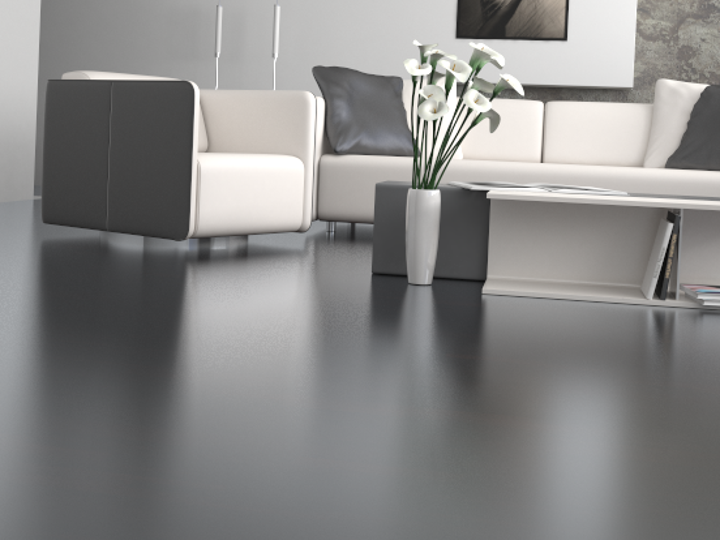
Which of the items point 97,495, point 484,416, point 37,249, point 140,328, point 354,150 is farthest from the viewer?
point 354,150

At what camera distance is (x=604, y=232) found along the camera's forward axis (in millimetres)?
3822

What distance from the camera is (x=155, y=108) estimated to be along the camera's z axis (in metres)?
4.39

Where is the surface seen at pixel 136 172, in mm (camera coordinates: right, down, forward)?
(-879, -382, 4472)

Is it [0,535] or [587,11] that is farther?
[587,11]

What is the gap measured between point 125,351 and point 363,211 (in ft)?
10.3

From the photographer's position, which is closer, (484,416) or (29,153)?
(484,416)

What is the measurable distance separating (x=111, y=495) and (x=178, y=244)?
123 inches

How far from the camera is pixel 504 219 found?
152 inches

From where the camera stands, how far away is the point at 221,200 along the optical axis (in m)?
4.45

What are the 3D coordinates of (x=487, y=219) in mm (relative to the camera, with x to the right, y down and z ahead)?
(431, -173, 3916)

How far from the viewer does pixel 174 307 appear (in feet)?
10.1

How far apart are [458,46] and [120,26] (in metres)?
2.49

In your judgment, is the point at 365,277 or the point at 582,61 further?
the point at 582,61

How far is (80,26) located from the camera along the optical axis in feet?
27.2

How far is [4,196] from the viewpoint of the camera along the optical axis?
21.8 ft

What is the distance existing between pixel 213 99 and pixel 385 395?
324 cm

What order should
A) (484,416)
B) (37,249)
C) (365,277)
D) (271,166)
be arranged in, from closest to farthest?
(484,416) → (365,277) → (37,249) → (271,166)

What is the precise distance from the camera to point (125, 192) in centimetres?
451

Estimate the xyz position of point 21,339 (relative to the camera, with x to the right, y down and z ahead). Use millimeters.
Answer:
(-742, 152, 2520)

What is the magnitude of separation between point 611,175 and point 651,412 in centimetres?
331

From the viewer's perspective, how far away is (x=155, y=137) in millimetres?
4396

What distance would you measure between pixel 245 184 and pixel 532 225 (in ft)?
4.15
